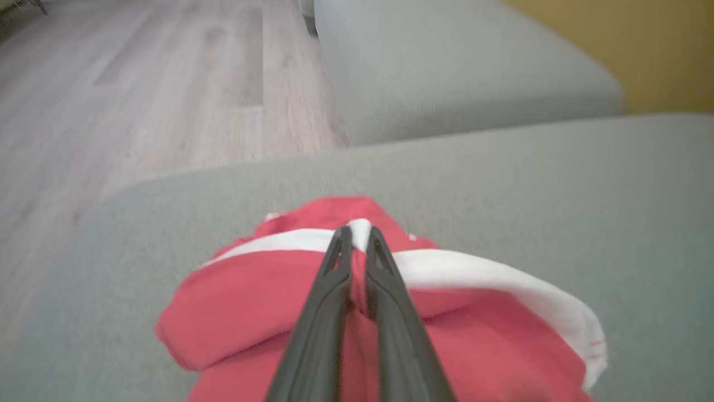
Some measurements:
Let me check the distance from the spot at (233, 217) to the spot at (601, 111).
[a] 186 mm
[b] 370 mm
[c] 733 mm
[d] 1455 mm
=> c
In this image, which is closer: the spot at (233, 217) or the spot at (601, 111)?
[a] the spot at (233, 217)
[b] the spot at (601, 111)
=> a
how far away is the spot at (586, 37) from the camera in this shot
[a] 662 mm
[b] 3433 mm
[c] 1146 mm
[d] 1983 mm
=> a
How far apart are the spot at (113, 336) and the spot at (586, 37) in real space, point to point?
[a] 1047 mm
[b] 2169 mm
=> a
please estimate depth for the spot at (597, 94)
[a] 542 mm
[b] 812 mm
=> a
